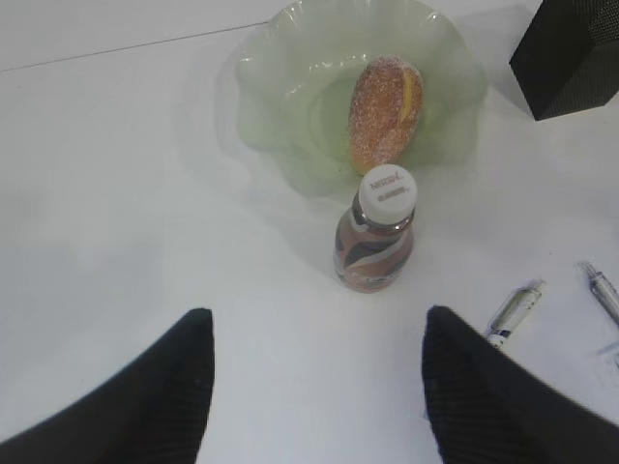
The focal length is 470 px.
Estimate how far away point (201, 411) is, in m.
0.108
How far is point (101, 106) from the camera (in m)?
0.474
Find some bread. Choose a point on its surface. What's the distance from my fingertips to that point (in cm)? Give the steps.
Where the fingertips would meet: at (319, 341), depth ≈ 12.0 cm
Bread: at (385, 105), depth ≈ 39.5 cm
Ahead = object depth - fingertip depth = 39.5 - 12.0 = 27.5 cm
Right of the fingertips ≈ 6.0 cm
Down from the fingertips ≈ -12.4 cm
Total distance = √(ahead² + right² + down²) = √(27.5² + 6.0² + (-12.4)²) = 30.8 cm
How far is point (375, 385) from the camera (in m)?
0.379
